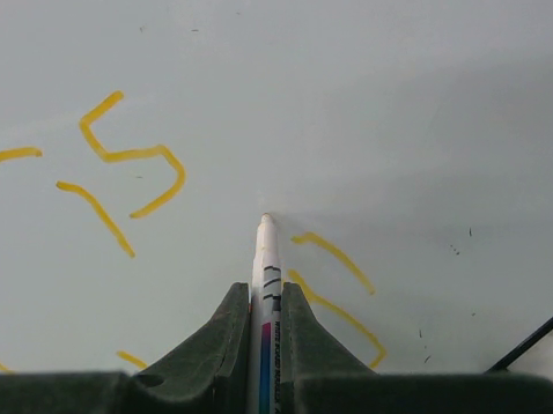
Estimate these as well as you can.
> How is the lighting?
The lighting is soft and fairly dim, with a faint shadow on the right side of the pale surface.
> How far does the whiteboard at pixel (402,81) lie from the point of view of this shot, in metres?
0.175 meters.
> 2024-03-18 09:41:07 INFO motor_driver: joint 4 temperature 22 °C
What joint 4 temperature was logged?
22 °C
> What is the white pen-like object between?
It is between the two dark jaws of the gripper.
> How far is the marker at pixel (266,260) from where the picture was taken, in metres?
0.154 meters.
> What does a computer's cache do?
It keeps frequently used data close at hand so it can be accessed faster.
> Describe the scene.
A dark gripper holds a slim white pen-like object against a pale, smooth surface. Yellow strokes are drawn on the surface, along with a few small dark marks. Part of a thin black object shows at the lower right.
